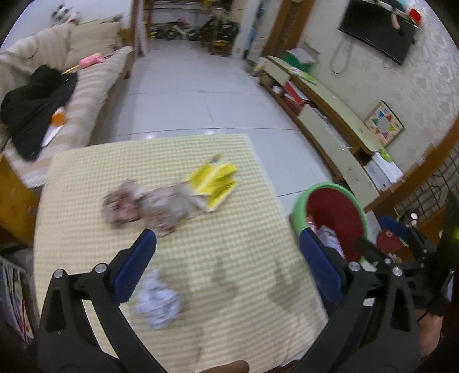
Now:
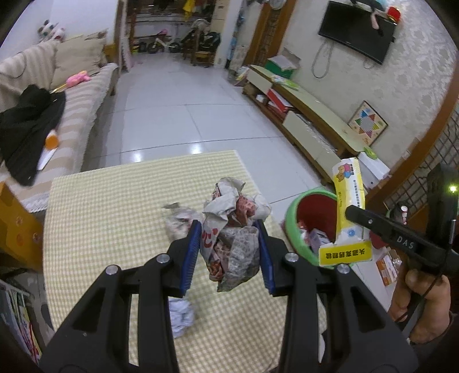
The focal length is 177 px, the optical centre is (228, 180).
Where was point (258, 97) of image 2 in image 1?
[275, 88]
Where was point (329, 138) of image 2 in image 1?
[344, 134]
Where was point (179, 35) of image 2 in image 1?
[198, 24]
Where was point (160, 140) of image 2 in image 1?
[172, 124]
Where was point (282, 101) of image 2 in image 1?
[299, 94]
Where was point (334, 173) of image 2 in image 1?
moved
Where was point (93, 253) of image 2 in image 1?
[86, 228]
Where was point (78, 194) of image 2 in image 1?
[78, 169]
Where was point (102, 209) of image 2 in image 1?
[100, 185]
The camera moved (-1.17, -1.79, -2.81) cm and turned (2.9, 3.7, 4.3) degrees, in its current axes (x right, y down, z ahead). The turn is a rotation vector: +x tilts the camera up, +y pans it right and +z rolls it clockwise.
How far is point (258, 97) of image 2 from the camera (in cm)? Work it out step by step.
Same point in image 1: (275, 88)
Lens distortion: too large to triangulate
Estimated depth ≈ 178.7 cm
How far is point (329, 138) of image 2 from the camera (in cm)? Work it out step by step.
Same point in image 1: (344, 134)
Lens distortion: too large to triangulate
Estimated depth ≈ 114.8 cm
